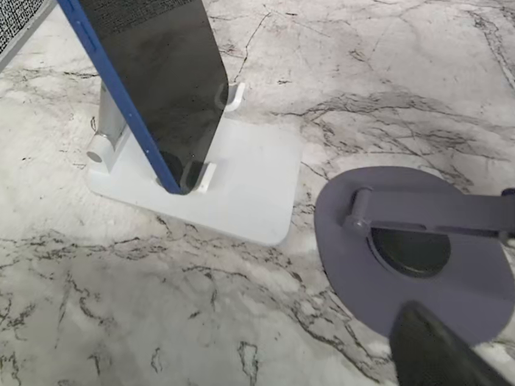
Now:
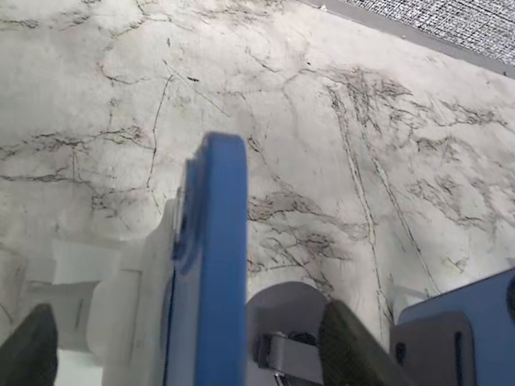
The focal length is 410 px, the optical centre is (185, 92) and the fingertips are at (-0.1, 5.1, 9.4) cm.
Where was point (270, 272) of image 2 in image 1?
[371, 156]
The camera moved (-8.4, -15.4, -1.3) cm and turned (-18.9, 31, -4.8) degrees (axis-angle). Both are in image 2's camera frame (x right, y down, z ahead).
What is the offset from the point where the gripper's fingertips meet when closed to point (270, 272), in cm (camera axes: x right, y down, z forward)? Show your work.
In image 1: (371, 156)
Lens distortion: small
With the camera's turn undone = (371, 156) rotated by (18.9, -31, 4.8) degrees = (136, 22)
Parallax in y = 22 - 272 = -250 px
Pixels from centre = 22 - 92 = -70 px
Depth = (focal length × move down - pixels from centre × move ahead) / parallax = (410 × (-15.4) - (-70) × (-1.3)) / (-250) = (-6314 - 91) / (-250) = -6405 / (-250) = 25.6 cm
Right of the camera ≈ 5.3 cm
Down from the camera ≈ 10.5 cm
From the fingertips = (right, down, depth) - fingertips = (5.3, 10.5, 25.6) - (-0.1, 5.1, 9.4) = (5.4, 5.4, 16.2) cm
Between the fingers? no
